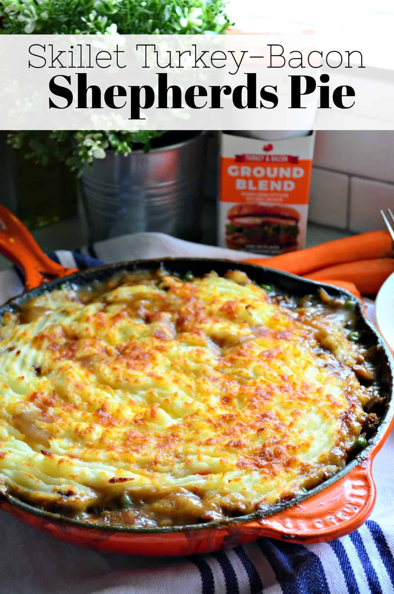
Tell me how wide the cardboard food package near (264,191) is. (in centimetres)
9.7 cm
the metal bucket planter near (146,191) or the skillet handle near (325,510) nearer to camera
the skillet handle
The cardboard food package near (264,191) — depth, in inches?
44.1 in
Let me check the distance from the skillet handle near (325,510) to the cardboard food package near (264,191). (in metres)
0.437 m
